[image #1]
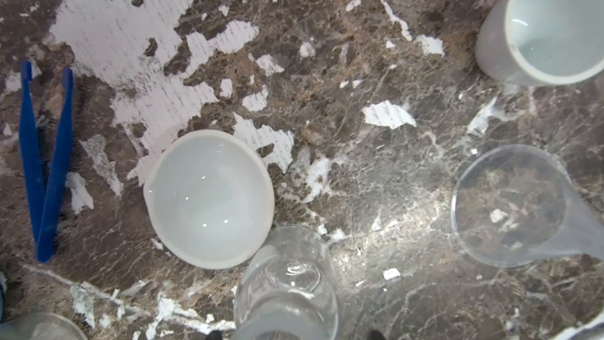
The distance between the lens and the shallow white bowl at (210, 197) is 15.2 cm.
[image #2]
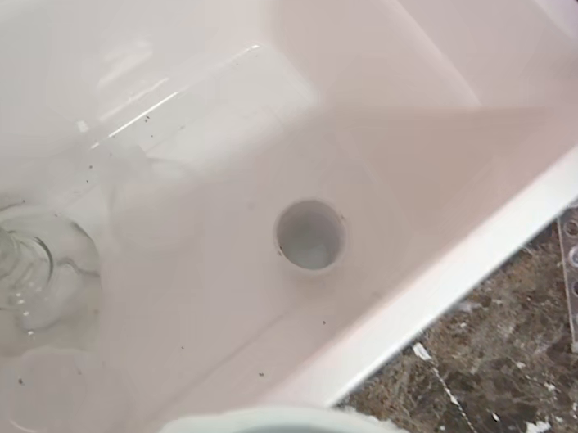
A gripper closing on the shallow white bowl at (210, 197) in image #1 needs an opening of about 6.5 cm.
